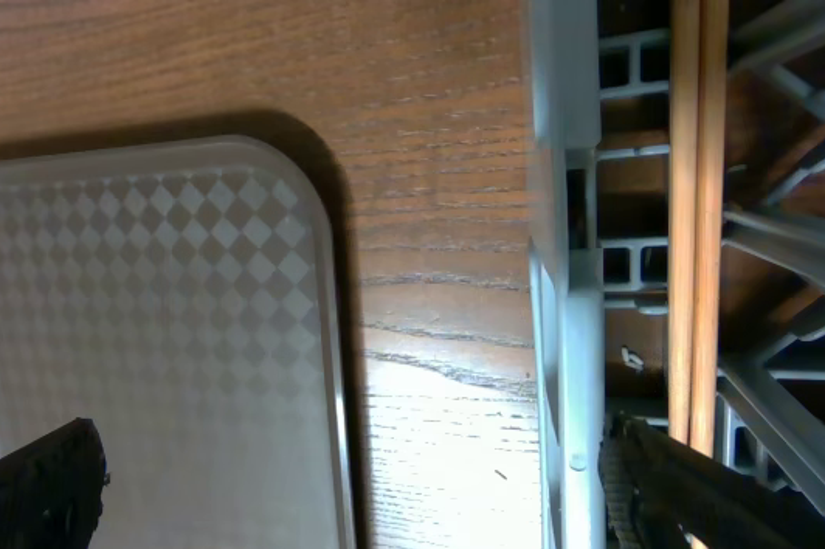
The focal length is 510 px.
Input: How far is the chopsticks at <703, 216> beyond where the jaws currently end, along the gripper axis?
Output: 8 cm
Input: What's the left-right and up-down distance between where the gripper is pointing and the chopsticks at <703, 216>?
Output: 11 cm to the right and 2 cm up
